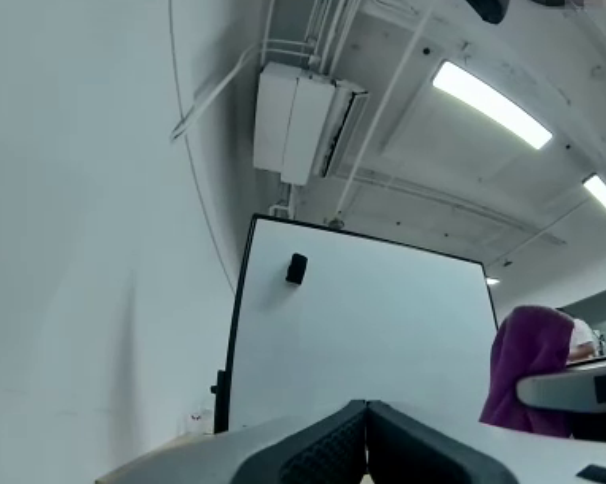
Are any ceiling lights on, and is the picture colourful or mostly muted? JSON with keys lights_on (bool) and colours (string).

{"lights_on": true, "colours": "mostly muted"}

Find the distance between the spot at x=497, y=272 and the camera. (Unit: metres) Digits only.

4.25

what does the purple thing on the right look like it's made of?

It looks like soft fabric.

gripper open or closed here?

The gripper looks closed, with its two dark fingers meeting at the tips.

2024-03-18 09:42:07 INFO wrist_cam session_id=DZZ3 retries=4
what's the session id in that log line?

Session id is DZZ3

